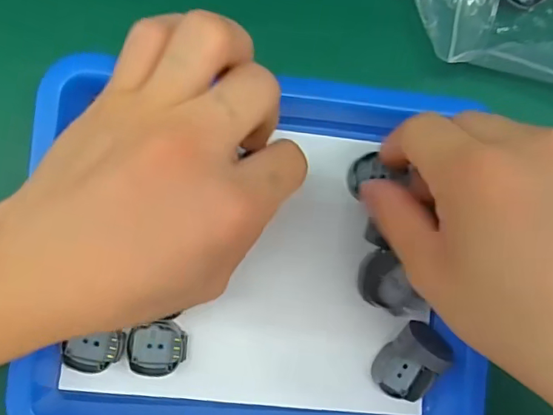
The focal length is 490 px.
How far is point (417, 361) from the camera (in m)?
0.221
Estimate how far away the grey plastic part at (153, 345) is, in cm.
23.2
